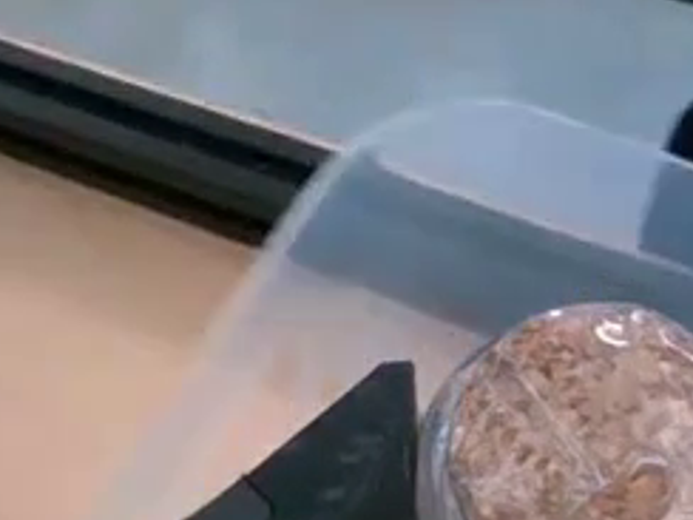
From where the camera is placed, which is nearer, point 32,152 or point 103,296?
point 103,296

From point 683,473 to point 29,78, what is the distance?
0.212 metres

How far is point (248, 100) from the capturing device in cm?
149.0

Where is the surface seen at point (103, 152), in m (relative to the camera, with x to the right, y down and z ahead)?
(-0.057, -0.026, 0.233)

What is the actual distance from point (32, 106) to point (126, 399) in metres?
0.082

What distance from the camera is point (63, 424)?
0.203 m

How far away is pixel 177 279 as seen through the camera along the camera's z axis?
223 millimetres

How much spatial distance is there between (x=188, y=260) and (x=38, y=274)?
0.034 meters

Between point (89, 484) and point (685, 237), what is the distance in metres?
0.129

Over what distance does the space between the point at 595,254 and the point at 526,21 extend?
4.818 feet

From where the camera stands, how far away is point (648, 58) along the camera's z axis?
1490 millimetres

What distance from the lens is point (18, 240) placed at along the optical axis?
9.22 inches

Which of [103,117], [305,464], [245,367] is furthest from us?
[103,117]

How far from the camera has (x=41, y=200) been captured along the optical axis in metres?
0.241

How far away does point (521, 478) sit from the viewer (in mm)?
84

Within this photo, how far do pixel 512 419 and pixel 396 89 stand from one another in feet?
4.686

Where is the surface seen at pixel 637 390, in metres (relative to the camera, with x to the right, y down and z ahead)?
(0.028, 0.013, 0.086)

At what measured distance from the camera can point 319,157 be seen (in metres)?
0.220

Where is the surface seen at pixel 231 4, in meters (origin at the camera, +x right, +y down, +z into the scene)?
(-0.191, -0.443, 1.639)

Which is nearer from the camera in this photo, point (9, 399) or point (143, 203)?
point (9, 399)

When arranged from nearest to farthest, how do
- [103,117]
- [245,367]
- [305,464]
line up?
[305,464] < [245,367] < [103,117]

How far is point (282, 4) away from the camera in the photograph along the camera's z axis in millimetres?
1631
